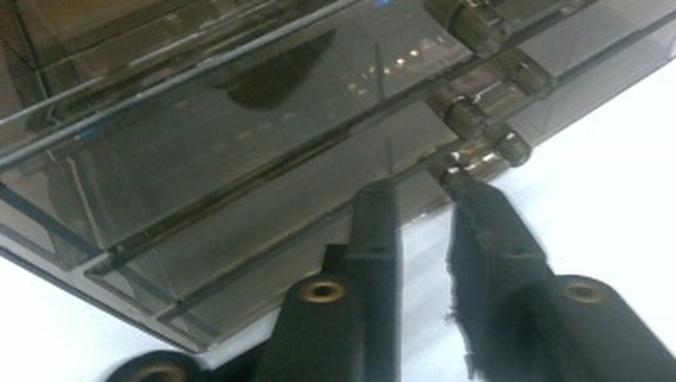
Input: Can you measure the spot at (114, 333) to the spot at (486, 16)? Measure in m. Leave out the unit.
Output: 0.159
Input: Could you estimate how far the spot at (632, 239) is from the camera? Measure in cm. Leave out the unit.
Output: 15.9
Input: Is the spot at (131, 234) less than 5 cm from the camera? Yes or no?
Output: no
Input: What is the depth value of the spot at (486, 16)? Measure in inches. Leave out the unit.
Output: 4.0
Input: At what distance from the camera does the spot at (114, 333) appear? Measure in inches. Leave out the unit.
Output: 6.7
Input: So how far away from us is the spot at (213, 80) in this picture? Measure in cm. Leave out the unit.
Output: 8.8
